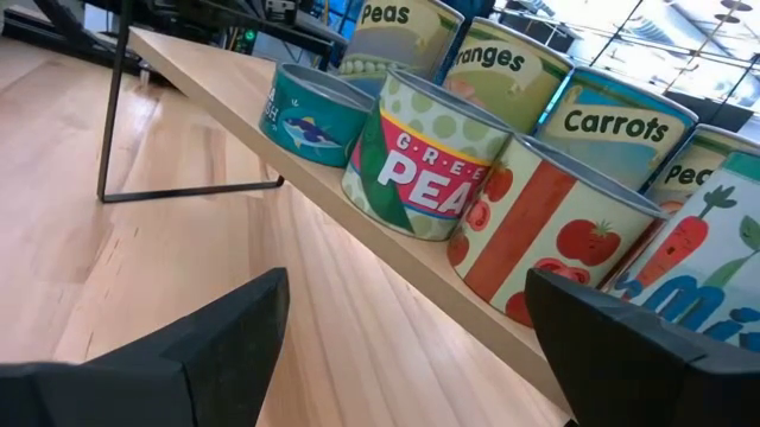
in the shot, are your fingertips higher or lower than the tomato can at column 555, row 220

lower

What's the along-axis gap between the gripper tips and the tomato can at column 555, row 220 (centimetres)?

2.8 cm

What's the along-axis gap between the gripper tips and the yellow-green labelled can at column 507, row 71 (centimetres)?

13.4 cm

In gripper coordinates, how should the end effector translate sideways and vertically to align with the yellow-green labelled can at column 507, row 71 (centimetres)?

right 6.3 cm and up 5.6 cm

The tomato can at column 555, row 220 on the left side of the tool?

no

